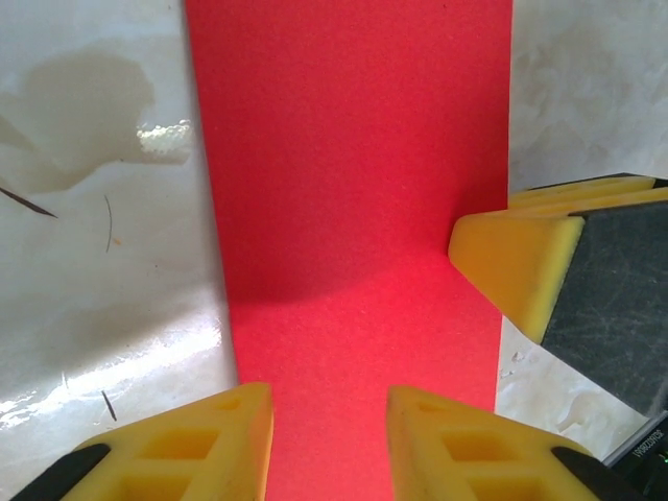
**Question:** What's the camera's distance to the flat red paper at x=355, y=188? Answer in a sentence.
**Answer:** It's 0.126 meters away.

**Question:** What's the camera's distance to the spot at x=408, y=308? Answer in a sentence.
**Answer:** It's 0.149 meters away.

**Question:** What's the camera's distance to the spot at x=542, y=108? Answer in a sentence.
**Answer:** It's 0.168 meters away.

**Question:** What's the camera's distance to the spot at x=301, y=77? Answer in a sentence.
**Answer:** It's 0.110 meters away.

**Question:** What's the camera's distance to the spot at x=580, y=356? Answer in a sentence.
**Answer:** It's 0.098 meters away.

